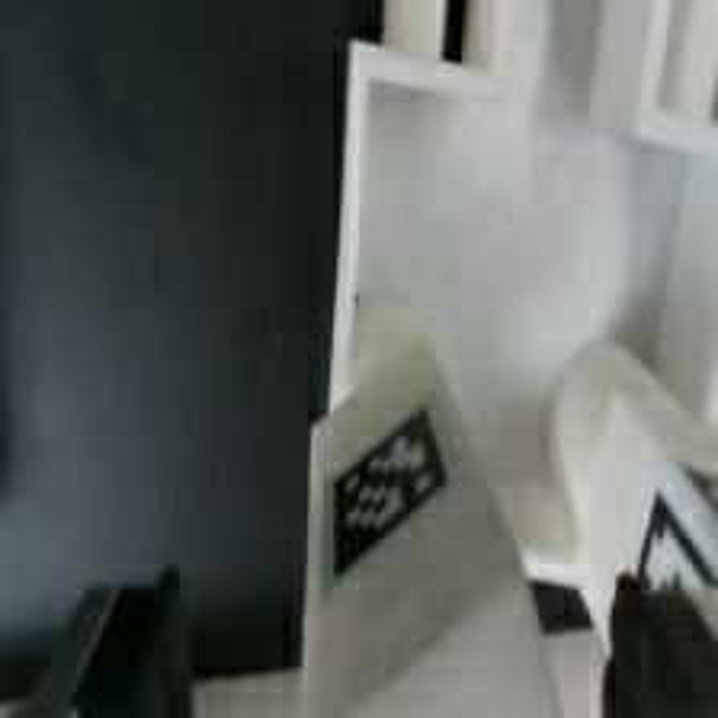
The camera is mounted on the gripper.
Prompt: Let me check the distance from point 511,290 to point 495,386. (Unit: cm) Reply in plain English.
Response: From point 511,290 to point 495,386 it is 1.8 centimetres.

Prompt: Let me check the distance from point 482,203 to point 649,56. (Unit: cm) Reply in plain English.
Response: From point 482,203 to point 649,56 it is 4.6 centimetres.

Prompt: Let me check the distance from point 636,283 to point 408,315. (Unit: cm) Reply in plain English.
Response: From point 636,283 to point 408,315 it is 7.0 centimetres.

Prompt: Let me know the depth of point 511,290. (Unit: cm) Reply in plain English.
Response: From the lens, point 511,290 is about 15.2 centimetres away.

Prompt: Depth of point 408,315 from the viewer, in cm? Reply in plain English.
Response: In camera coordinates, point 408,315 has a depth of 14.3 centimetres.

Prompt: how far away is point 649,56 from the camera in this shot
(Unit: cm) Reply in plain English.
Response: From where the picture was taken, point 649,56 is about 13.0 centimetres away.

